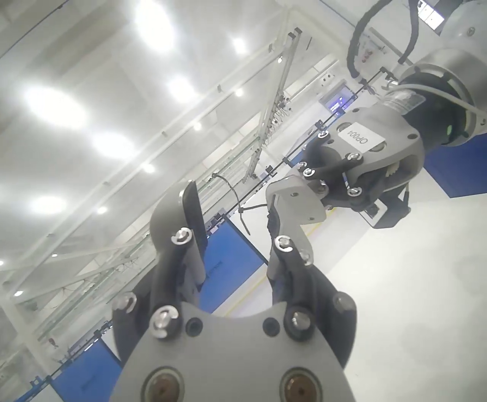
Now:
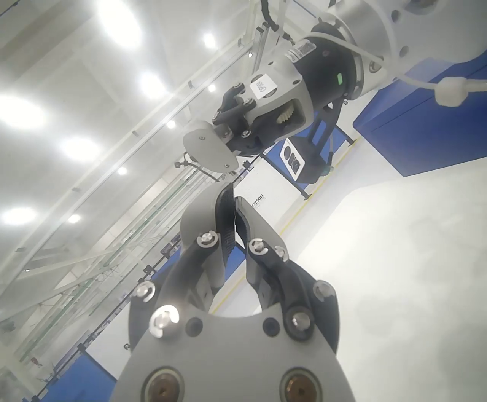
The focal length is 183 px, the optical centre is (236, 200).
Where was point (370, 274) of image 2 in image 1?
[416, 302]
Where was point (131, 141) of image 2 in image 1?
[160, 141]
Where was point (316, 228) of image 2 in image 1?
[339, 240]
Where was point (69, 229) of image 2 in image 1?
[98, 219]
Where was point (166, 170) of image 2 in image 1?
[189, 170]
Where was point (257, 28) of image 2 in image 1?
[289, 33]
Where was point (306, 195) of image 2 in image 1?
hidden
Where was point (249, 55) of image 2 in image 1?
[279, 60]
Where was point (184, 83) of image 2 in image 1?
[213, 87]
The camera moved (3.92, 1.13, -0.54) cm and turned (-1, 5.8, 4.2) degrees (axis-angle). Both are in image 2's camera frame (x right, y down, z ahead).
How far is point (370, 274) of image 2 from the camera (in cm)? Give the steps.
In image 1: (416, 302)
Lens distortion: too large to triangulate
Estimated depth ≈ 30.3 cm
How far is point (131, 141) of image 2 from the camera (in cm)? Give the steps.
In image 1: (160, 141)
Lens distortion: small
Without the rotation = (160, 141) rotated by (1, -5.8, -4.2) degrees = (132, 141)
Disparity in x = 132 - 131 = 1 px, too small to triangulate
Estimated depth ≈ 432.3 cm
